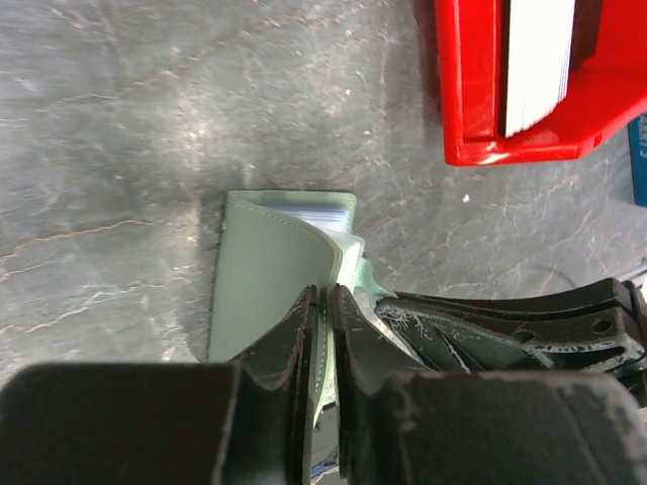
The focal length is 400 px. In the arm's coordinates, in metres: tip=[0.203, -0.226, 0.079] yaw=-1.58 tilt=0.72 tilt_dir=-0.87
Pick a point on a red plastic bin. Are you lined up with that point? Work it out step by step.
Red plastic bin: pixel (608, 88)
Where the gripper would land if it went straight down: (312, 286)
Offset right in the image ≈ 0.244 m
Offset up in the image ≈ 0.066 m
Image right, in the arm's axes = (cos(yaw), sin(yaw)) = (cos(-1.58), sin(-1.58)) = (-0.009, -1.000)
Image up, in the arm's axes = (-sin(yaw), cos(yaw)) = (1.000, -0.009)
Move = offset right × image right + offset up × image up = 0.244 × (-0.009, -1.000) + 0.066 × (1.000, -0.009) = (0.064, -0.245) m
Goal = tip + move = (0.203, -0.226) + (0.064, -0.245) = (0.267, -0.471) m
Distance to move = √(0.064² + (-0.245)²) = 0.253 m
Lined up (within 0.02 m)? 0.253 ≥ 0.02, so no
